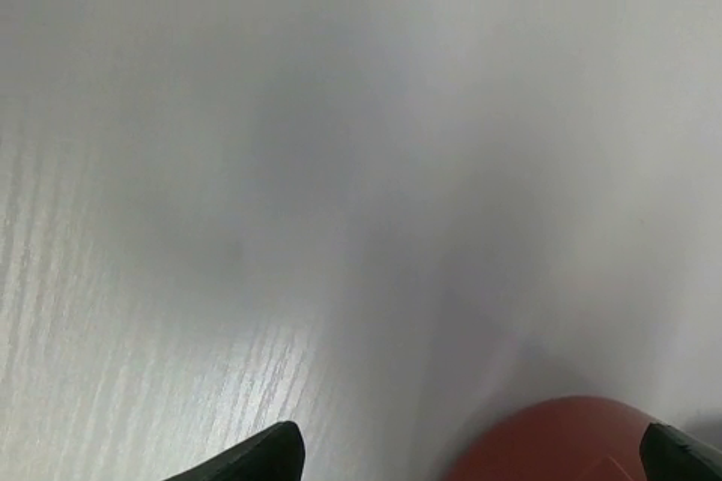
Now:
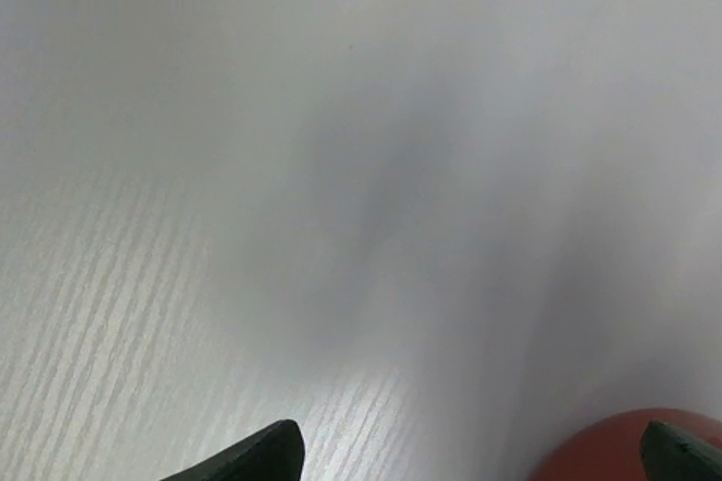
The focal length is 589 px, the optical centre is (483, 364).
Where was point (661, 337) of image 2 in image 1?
[571, 321]
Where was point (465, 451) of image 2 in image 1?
[377, 455]
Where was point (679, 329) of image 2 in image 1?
[589, 312]
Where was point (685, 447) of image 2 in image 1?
on the gripper
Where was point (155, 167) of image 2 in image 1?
out of view
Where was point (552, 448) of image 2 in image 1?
[467, 441]
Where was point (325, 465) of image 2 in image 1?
hidden
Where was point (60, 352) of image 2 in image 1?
out of view
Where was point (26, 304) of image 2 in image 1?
out of view
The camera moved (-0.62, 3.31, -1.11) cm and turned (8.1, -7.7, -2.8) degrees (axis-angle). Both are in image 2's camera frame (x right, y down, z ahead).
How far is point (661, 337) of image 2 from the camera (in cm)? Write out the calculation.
Same point in image 1: (571, 321)
Lens distortion: small
Corrected for the turn = (571, 321) rotated by (-8.1, 7.7, 2.8) degrees = (654, 411)
Disparity in y = 411 - 337 = 74 px
Pixels from centre = 411 - 364 = 47 px
Depth = (focal length · move down - pixels from centre · move ahead) / disparity = (589 · 3.31 - 47 · (-1.11)) / 74 = (1949.59 - (-52.17)) / 74 = 2001.76 / 74 = 27.1 cm
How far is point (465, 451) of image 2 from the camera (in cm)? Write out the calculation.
Same point in image 1: (377, 455)
Lens distortion: small
Corrected for the turn = (377, 455) rotated by (-8.1, 7.7, 2.8) degrees = (449, 537)
Disparity in y = 537 - 451 = 86 px
Pixels from centre = 537 - 364 = 173 px
Depth = (focal length · move down - pixels from centre · move ahead) / disparity = (589 · 3.31 - 173 · (-1.11)) / 86 = (1949.59 - (-192.03)) / 86 = 2141.62 / 86 = 24.9 cm
